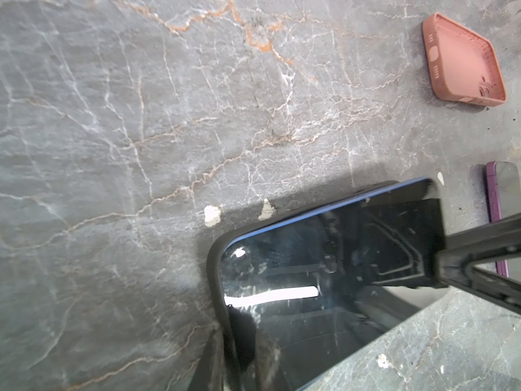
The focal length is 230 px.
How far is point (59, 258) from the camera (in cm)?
7.9
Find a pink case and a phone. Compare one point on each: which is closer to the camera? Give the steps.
Pink case: pixel (466, 76), depth ≈ 25.3 cm
Phone: pixel (303, 272), depth ≈ 11.1 cm
Depths: 11.1 < 25.3
Closer: phone
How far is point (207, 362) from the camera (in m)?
0.074
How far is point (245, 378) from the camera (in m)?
0.095
